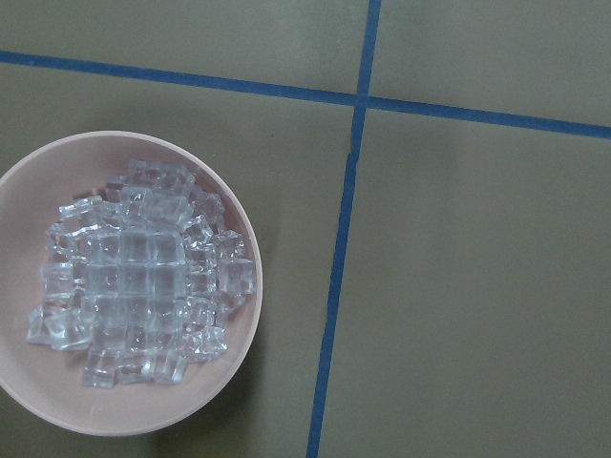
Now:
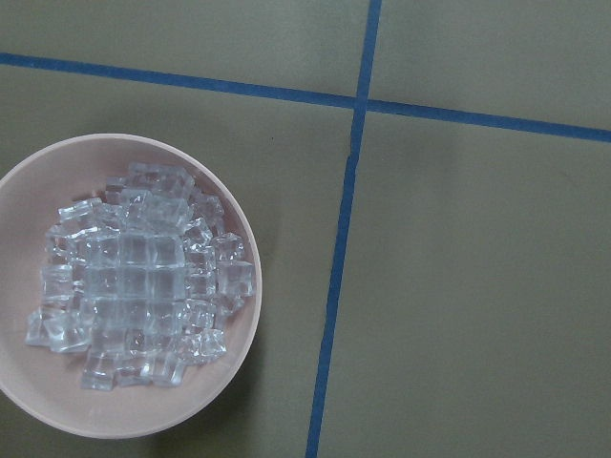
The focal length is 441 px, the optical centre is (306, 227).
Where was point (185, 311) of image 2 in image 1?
[186, 309]
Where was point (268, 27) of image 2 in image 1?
[268, 24]
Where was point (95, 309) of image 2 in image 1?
[96, 307]
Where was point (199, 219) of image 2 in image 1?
[199, 217]
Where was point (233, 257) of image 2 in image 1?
[234, 254]
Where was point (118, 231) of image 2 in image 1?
[119, 229]
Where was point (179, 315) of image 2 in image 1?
[179, 313]
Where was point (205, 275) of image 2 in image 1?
[206, 272]
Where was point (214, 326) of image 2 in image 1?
[215, 324]
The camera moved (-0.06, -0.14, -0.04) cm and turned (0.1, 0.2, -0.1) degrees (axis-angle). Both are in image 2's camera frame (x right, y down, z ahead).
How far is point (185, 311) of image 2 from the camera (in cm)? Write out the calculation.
In image 1: (186, 309)
Lens distortion: small
Without the rotation = (186, 309) rotated by (-0.1, -0.2, 0.1) degrees = (184, 310)
Shift in x = 184 − 185 = -1 px, too small to triangulate
Estimated depth ≈ 33.1 cm
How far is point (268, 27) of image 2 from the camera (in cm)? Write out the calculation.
In image 1: (268, 24)
Lens distortion: small
Without the rotation = (268, 24) rotated by (-0.1, -0.2, 0.1) degrees = (267, 25)
Shift in y = 25 − 27 = -2 px, too small to triangulate
Estimated depth ≈ 38.1 cm
